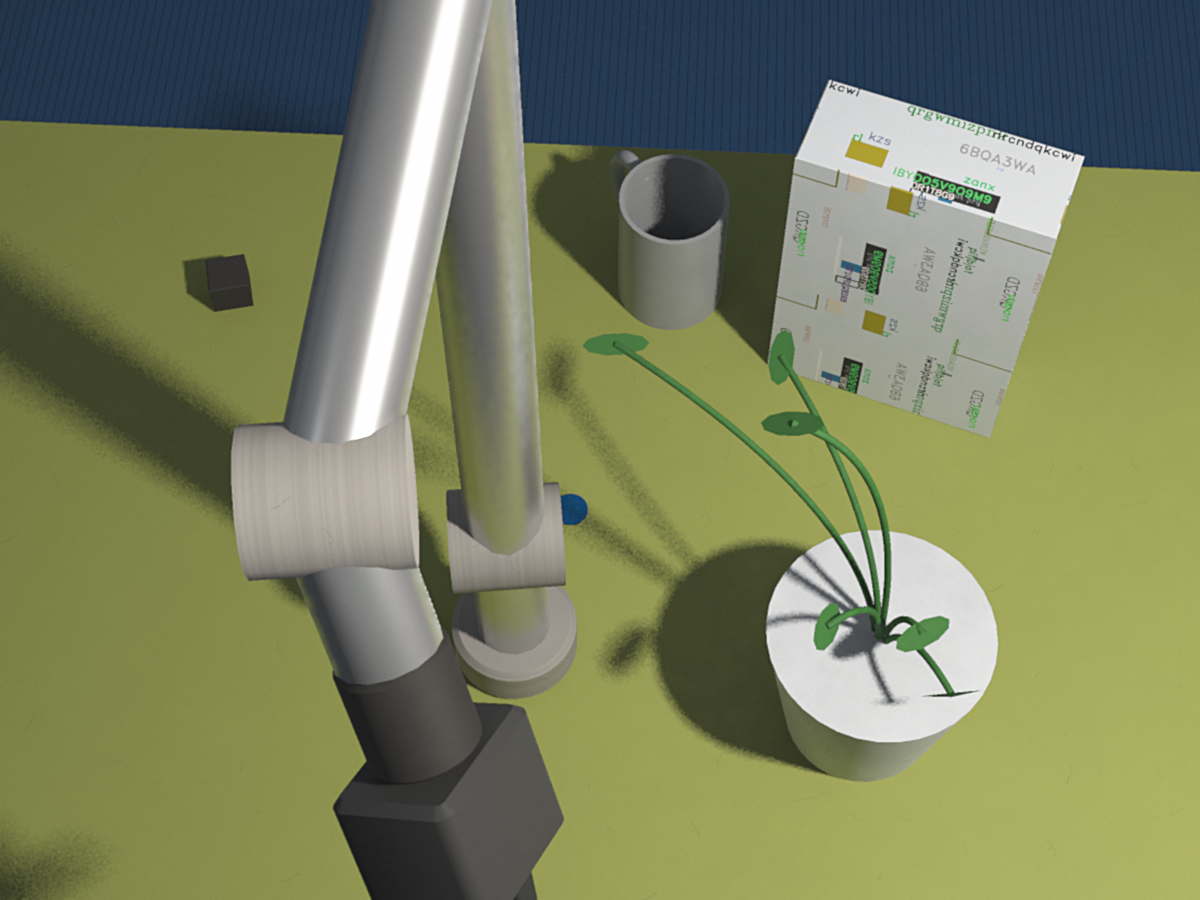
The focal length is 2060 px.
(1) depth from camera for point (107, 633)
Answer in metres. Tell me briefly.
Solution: Roughly 1.28 m from the viewpoint.
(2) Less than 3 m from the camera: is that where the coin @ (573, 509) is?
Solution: Yep.
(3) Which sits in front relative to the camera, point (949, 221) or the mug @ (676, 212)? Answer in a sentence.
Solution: Point (949, 221) sits closer.
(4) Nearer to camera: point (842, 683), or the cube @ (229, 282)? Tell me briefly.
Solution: Point (842, 683), I think.
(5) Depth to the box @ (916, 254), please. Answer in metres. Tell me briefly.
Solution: Roughly 1.21 m.
